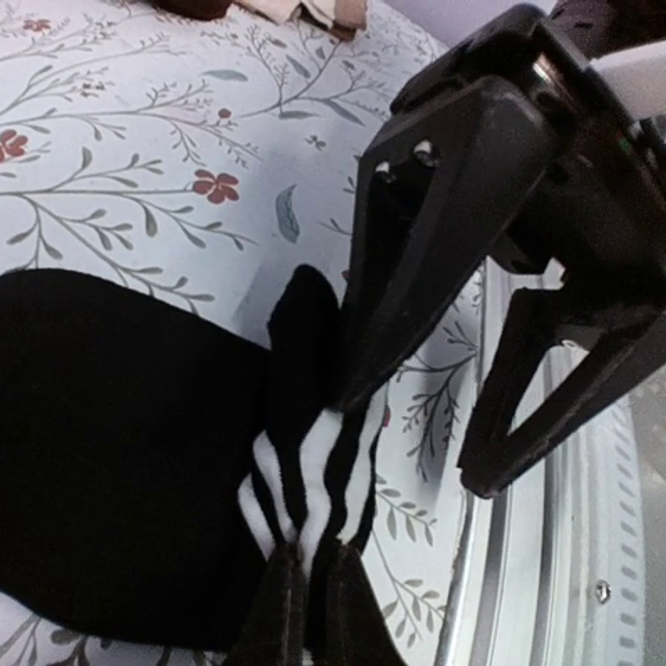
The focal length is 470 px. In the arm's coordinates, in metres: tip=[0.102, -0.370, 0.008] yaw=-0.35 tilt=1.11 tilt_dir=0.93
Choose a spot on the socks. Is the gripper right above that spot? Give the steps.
Socks: at (83, 444)
Going straight down, the gripper lands at: (289, 569)
Error right in the image: about -0.052 m
Error up in the image: about 0.020 m
Image right, in the arm's axes = (cos(yaw), sin(yaw)) = (cos(-0.35), sin(-0.35)) = (0.939, -0.343)
Image up, in the arm's axes = (-sin(yaw), cos(yaw)) = (0.343, 0.939)
Move = error right * image right + error up * image up = -0.052 * (0.939, -0.343) + 0.020 * (0.343, 0.939) = (-0.042, 0.037) m
Target = tip + move = (0.102, -0.370) + (-0.042, 0.037) = (0.060, -0.333) m
Length of the move = sqrt((-0.042)^2 + 0.037^2) = 0.056 m
Lined up (within 0.02 m)? 0.056 >= 0.02, so no
